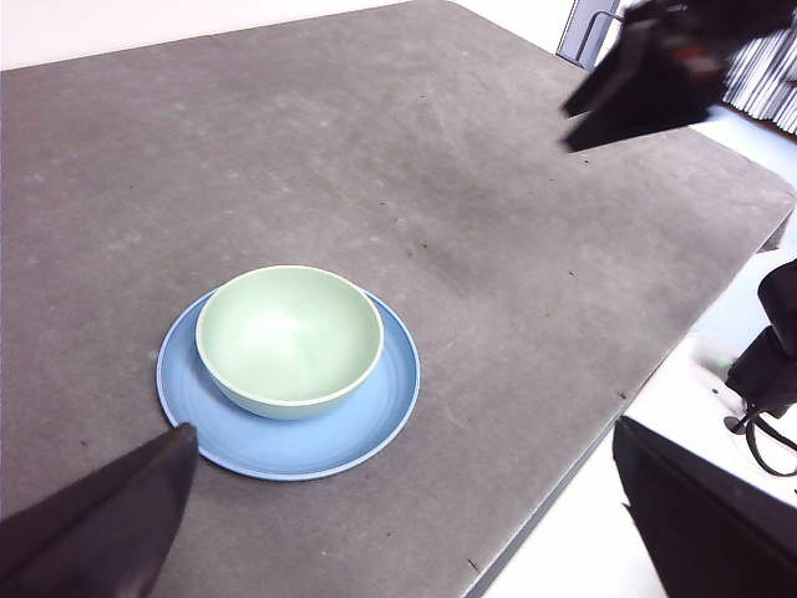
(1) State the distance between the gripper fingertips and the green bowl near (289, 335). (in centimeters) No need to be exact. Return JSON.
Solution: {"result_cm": 38}
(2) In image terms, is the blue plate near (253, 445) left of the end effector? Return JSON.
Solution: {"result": true}
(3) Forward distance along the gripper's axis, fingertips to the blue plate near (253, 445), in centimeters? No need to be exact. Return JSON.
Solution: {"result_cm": 25}
